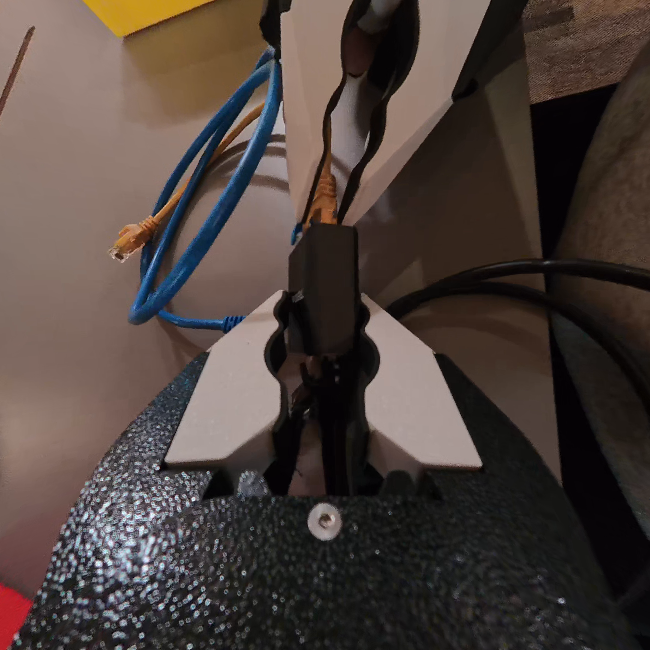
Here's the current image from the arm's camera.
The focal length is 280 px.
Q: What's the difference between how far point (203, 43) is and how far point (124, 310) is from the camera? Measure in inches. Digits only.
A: 1.8
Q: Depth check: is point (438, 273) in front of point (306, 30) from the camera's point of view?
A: no
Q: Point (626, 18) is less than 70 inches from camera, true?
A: yes
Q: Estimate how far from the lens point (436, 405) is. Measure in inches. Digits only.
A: 3.0
